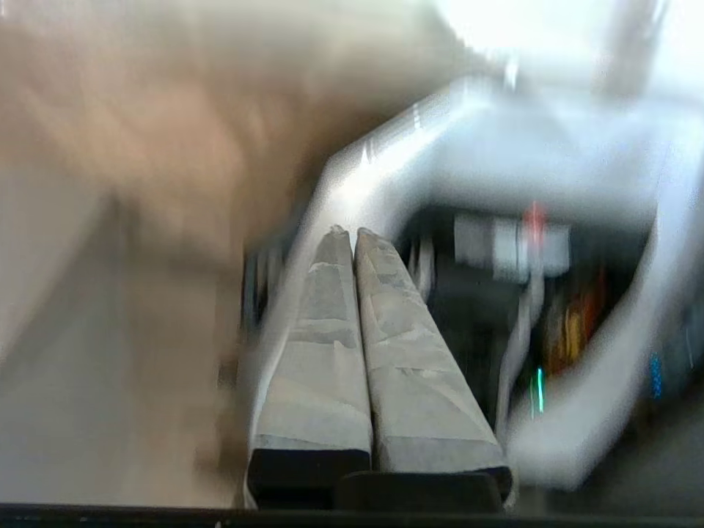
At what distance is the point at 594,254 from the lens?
22.59 inches

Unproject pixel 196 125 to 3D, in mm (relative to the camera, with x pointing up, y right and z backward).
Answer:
(206, -233, -694)

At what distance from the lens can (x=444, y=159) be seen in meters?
0.489

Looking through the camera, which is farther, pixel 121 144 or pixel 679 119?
pixel 121 144

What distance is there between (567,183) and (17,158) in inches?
30.50

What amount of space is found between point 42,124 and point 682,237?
84.3 cm

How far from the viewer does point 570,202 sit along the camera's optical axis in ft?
1.757

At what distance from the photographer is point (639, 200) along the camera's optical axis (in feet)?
1.736

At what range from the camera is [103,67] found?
0.632m

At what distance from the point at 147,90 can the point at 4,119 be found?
0.226 meters

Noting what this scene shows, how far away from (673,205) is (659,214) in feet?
0.049

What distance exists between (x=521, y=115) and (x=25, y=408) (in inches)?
23.04

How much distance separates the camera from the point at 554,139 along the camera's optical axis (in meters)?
0.492

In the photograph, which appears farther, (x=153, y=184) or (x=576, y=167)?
(x=153, y=184)

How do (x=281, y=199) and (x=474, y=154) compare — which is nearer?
(x=474, y=154)

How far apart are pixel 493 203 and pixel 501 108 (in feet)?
0.362

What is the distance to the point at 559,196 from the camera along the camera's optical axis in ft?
1.733

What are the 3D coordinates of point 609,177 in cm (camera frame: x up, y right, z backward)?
(8.9, 26.3, -51.4)

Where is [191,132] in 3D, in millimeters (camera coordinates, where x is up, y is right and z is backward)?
(197, -242, -699)

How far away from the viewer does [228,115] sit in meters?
0.692

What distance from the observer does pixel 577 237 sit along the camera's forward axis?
0.568 metres
